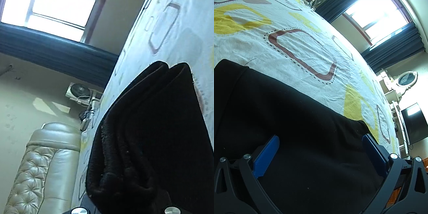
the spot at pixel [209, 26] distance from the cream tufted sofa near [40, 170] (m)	1.65
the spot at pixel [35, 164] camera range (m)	1.67
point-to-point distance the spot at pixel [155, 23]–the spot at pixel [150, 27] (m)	0.07
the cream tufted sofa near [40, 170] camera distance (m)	1.62
